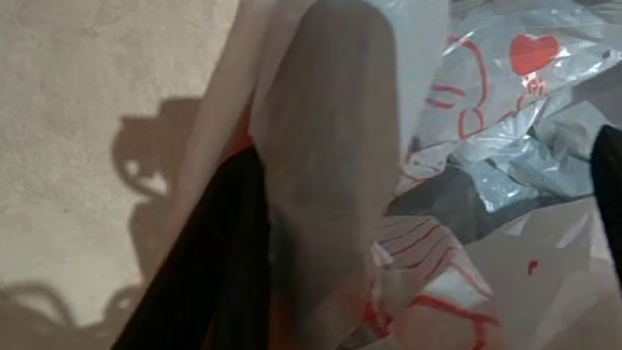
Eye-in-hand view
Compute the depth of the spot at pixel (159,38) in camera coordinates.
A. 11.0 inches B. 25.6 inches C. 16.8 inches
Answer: C
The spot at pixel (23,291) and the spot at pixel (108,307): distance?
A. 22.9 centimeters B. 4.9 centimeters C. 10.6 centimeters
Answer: B
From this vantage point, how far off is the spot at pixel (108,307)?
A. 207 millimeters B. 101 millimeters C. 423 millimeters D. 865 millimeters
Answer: C
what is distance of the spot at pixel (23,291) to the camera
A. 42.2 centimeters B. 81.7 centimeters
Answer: A
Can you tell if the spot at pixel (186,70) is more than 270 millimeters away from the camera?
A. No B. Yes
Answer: B
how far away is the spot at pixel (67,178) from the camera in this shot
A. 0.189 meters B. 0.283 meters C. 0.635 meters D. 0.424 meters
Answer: D
